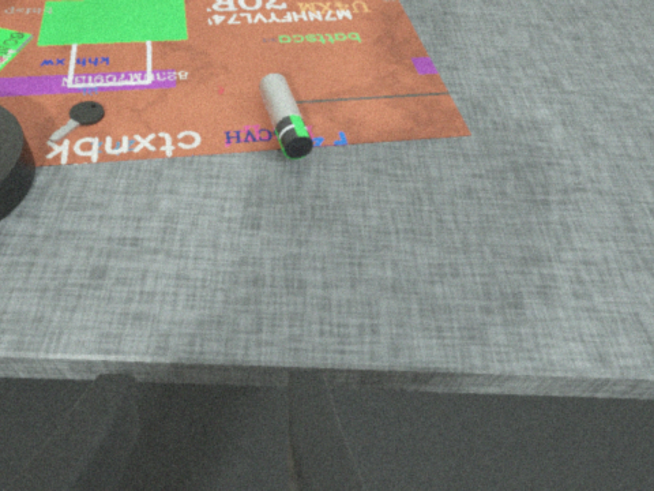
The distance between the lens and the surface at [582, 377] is thirty centimetres.
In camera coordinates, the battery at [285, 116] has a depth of thirty-seven centimetres.
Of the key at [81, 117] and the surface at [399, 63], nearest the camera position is the key at [81, 117].
